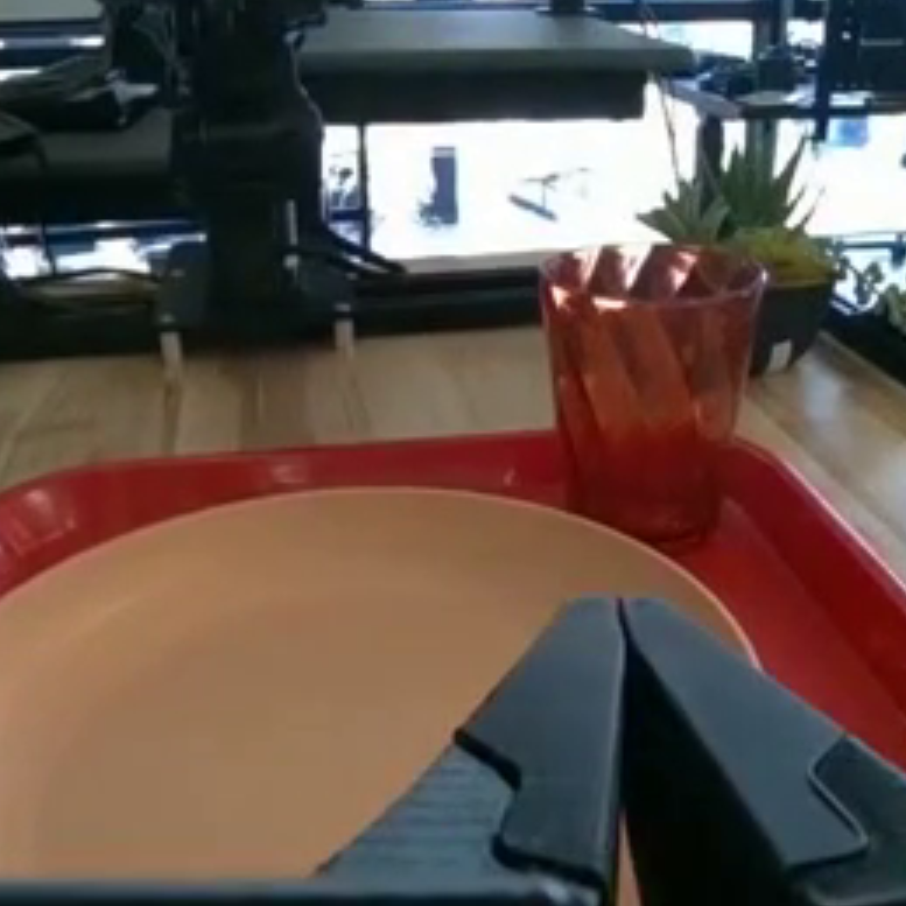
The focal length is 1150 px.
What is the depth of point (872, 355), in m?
0.700
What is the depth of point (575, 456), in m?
0.500
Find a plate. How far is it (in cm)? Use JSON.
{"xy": [166, 725], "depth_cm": 36.7}
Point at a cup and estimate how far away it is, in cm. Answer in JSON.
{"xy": [662, 369], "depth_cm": 46.4}
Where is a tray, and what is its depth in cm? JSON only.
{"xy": [851, 638], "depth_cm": 41.9}
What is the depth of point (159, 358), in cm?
69.9
